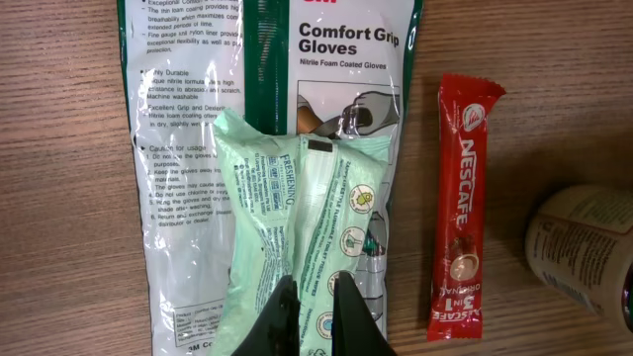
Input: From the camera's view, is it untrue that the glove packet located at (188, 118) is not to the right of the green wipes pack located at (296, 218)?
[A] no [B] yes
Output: A
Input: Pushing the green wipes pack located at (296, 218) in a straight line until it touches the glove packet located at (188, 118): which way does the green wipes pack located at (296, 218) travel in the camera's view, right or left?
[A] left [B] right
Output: A
